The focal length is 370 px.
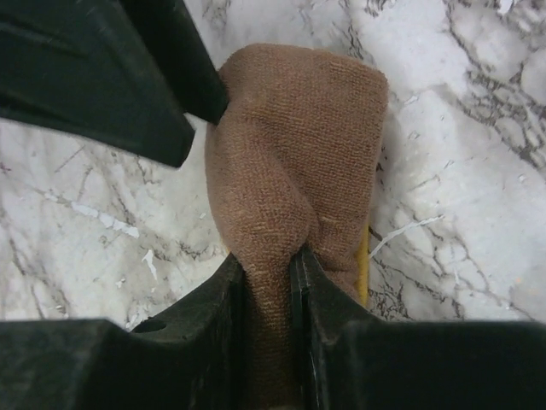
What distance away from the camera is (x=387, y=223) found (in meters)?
0.170

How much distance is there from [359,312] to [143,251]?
0.565ft

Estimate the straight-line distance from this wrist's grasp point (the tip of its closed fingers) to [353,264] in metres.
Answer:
0.033

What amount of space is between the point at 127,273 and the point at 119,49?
16.5 centimetres

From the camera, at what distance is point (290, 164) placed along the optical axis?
5.14 inches

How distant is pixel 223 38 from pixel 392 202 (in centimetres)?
13.7

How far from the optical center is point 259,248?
0.386 feet

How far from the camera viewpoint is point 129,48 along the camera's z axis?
0.093m

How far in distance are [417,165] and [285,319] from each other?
0.099 m

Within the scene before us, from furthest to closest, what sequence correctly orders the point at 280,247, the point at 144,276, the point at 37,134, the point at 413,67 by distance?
the point at 37,134, the point at 144,276, the point at 413,67, the point at 280,247

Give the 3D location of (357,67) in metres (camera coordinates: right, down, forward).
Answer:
(0.031, -0.051, 0.135)

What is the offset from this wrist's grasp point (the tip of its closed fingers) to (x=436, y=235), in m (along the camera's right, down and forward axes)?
(0.073, -0.006, 0.012)

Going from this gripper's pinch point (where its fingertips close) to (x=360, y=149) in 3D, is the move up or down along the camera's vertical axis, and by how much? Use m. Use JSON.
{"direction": "up", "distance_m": 0.040}

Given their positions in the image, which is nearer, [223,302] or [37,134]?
[223,302]

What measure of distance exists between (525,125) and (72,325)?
177 mm

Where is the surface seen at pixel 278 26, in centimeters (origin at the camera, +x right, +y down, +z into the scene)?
(0.3, -9.8, 20.4)

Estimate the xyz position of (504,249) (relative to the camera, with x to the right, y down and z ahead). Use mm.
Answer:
(97, 19, 150)

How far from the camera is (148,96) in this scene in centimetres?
9.9

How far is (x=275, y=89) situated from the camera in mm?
128

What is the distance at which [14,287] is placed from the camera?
266mm

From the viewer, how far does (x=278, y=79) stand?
129 mm

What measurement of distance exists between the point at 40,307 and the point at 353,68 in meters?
0.251

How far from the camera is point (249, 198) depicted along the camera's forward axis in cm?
12.0

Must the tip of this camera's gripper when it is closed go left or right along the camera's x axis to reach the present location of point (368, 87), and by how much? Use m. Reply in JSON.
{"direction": "right", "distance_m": 0.035}

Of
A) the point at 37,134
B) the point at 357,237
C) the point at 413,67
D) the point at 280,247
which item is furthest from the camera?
the point at 37,134

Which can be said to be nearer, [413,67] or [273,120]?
[273,120]
